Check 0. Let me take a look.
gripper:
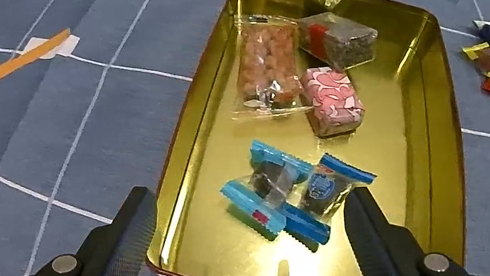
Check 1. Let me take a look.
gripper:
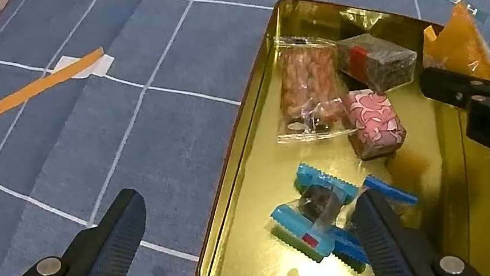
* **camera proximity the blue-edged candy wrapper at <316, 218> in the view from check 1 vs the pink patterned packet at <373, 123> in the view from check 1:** the blue-edged candy wrapper
